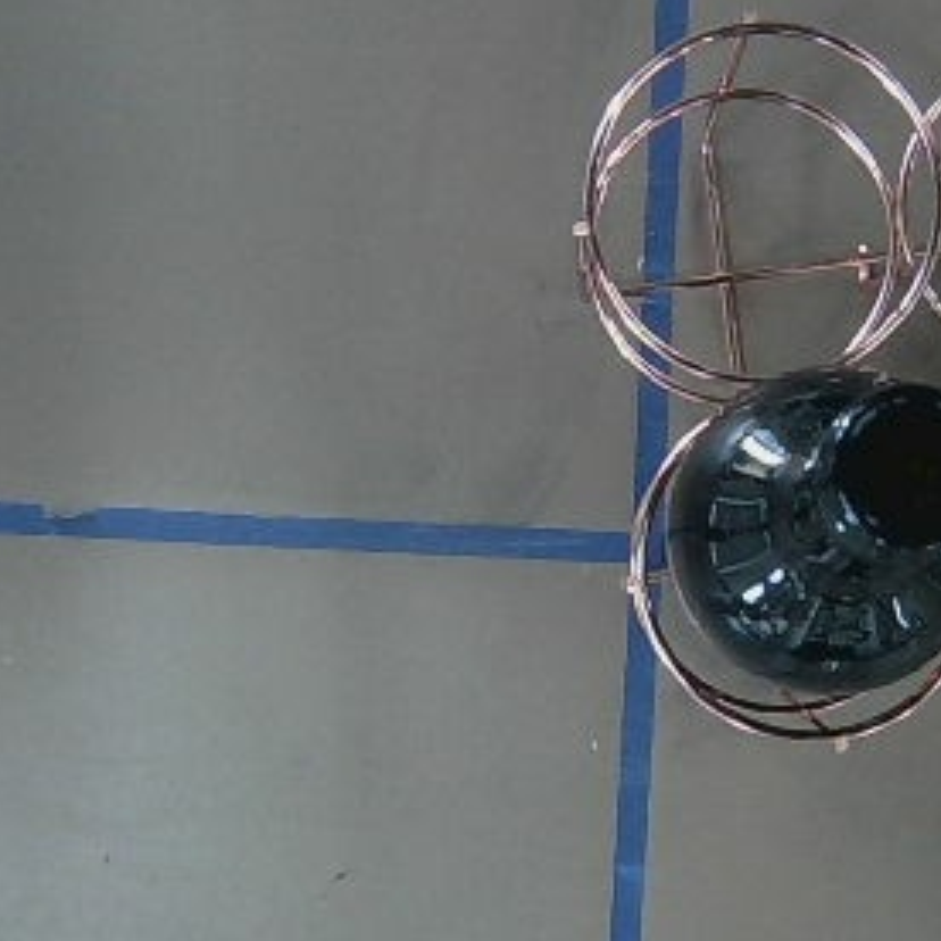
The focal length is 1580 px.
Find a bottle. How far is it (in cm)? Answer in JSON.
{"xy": [782, 472], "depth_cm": 30.1}
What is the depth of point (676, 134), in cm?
48.7
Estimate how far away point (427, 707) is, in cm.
49.9
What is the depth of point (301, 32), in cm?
48.3
